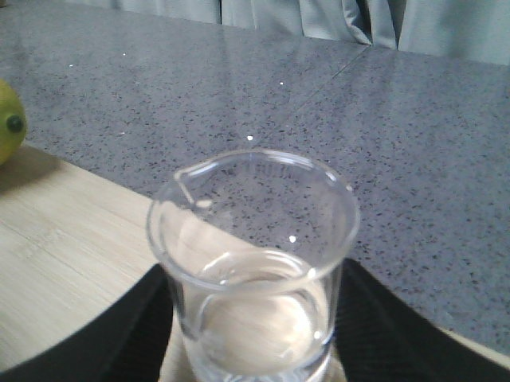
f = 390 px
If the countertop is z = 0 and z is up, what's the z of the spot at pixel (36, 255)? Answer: 0.7 inches
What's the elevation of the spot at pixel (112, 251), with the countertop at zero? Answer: 0.7 inches
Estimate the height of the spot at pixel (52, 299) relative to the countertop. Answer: 0.7 inches
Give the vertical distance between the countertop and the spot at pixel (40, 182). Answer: 0.8 inches
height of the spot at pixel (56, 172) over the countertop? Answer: 0.8 inches
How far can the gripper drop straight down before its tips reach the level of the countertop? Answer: 1.6 inches
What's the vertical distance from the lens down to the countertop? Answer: 5.4 inches
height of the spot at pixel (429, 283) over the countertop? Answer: 0.0 inches
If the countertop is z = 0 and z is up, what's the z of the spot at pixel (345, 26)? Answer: 0.6 inches
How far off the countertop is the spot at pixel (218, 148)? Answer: 0.0 inches
